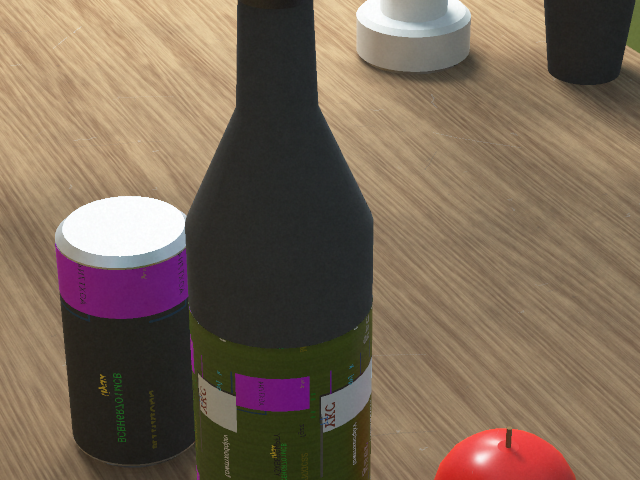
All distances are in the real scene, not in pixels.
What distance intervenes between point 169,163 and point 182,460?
32.2cm

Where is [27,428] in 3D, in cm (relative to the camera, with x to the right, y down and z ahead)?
(-15.0, 9.7, 89.2)

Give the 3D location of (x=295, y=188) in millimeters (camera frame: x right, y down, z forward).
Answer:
(-9, -20, 664)

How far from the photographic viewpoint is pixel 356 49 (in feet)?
4.243

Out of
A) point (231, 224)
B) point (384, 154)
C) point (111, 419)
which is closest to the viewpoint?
point (231, 224)

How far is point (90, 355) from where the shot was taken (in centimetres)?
83.0

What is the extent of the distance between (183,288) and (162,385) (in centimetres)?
5.1

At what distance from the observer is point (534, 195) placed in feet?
3.628

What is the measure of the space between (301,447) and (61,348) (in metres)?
0.282

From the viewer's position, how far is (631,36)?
11.264ft

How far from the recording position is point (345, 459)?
0.725 m

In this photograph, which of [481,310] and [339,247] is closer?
[339,247]

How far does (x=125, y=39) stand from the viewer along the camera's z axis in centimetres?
132.3

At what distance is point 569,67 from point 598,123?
6.7 cm

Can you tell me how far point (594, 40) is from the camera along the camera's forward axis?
1227 millimetres

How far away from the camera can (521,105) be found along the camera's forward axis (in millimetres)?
1220

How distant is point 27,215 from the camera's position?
1.086 m

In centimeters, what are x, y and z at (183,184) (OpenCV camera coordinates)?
(-8.8, -3.6, 112.0)

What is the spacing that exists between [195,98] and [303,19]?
0.593m

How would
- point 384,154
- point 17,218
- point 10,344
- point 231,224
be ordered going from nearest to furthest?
1. point 231,224
2. point 10,344
3. point 17,218
4. point 384,154

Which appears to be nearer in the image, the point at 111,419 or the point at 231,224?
the point at 231,224

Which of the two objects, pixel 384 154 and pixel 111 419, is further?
pixel 384 154

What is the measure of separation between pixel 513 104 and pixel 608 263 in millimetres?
221
